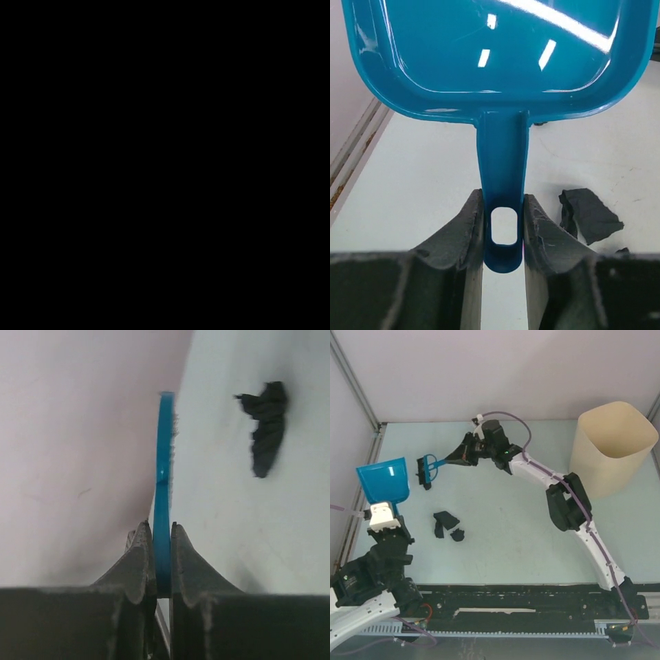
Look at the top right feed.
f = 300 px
Operator: Is the dustpan located at (499, 48) within 1 in of the gripper's line of approach? Reply YES or NO.
Robot: NO
Operator: side-to-side offset of the ribbed metal rail located at (331, 189) from fingertips
Report lengths in inches. Leave out the unit. Positive means right.
Robot: -9.7
Operator: How far past the fingertips, in the pointing direction, is the dustpan located at (499, 48) (inches)? Leave out the unit.
Robot: 1.5
Operator: Would the gripper still be short of the ribbed metal rail located at (331, 189) after advancing 11 in in the direction it points? Reply YES or NO.
Robot: NO
